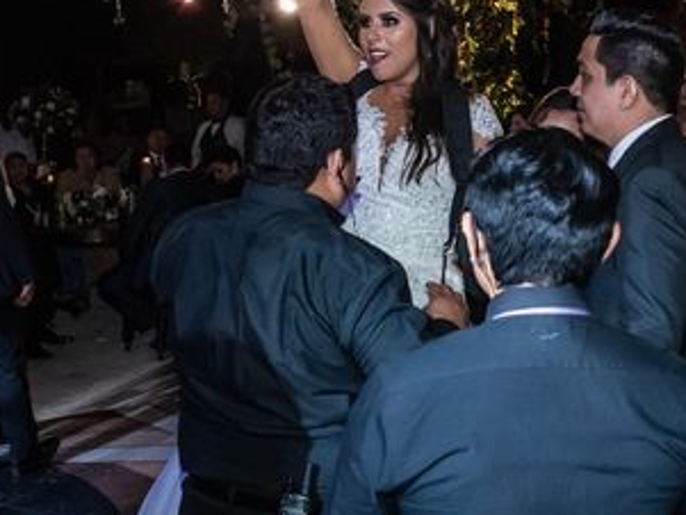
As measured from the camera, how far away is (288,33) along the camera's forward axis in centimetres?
1214

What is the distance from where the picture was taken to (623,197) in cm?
315

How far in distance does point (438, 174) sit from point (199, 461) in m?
1.18

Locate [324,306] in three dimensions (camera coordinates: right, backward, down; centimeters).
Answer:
(-4, -274, 11)

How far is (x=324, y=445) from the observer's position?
287 centimetres

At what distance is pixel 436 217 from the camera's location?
368 cm

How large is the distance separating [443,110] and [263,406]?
127 centimetres

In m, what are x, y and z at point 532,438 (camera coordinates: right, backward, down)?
(0.29, -1.93, 0.28)

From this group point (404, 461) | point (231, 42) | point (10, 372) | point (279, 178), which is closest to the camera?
point (404, 461)

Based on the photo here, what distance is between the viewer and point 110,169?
12.6 meters

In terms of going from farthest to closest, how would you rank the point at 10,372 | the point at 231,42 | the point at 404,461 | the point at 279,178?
the point at 231,42 > the point at 10,372 > the point at 279,178 > the point at 404,461

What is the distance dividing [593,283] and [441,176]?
2.03 ft

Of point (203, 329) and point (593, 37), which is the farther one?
point (593, 37)

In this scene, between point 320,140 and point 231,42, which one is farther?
point 231,42

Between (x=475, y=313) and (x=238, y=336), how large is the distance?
4.97 feet

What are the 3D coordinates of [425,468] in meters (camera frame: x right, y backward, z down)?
(0.13, -1.98, 0.33)

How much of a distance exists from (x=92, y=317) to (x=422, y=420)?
9.64 meters

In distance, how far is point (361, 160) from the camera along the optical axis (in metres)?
3.75

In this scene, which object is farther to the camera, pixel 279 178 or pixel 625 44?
pixel 625 44

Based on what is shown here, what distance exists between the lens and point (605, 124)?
346cm

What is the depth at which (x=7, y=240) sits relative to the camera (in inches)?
265

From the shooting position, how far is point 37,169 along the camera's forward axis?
474 inches

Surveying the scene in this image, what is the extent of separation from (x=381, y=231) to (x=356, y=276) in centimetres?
97
